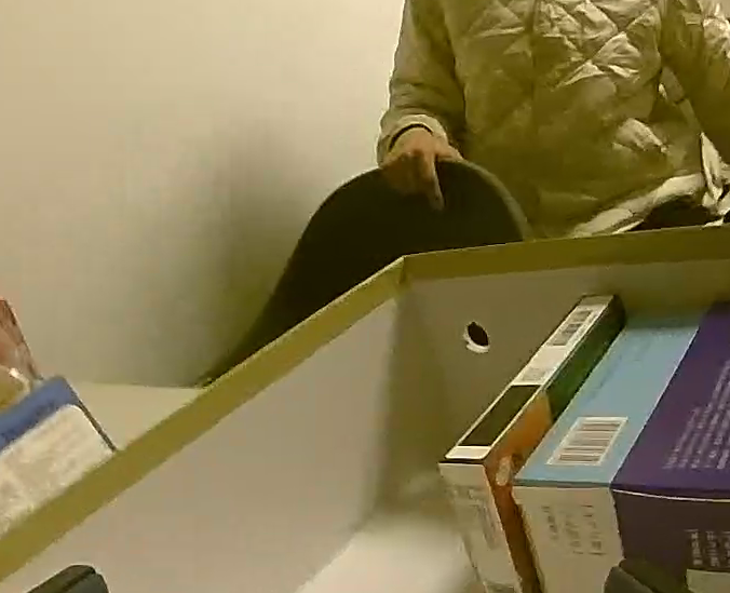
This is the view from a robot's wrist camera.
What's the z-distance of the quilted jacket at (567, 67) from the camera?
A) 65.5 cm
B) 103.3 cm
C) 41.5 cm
B
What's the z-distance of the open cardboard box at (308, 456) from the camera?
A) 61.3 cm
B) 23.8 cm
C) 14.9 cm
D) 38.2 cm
D
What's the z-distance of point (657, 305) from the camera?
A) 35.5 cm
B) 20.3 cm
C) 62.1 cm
A
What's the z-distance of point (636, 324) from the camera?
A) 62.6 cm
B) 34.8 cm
B
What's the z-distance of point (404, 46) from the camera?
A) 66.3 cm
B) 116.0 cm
B
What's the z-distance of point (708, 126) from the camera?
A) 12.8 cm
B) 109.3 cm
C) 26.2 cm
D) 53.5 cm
B
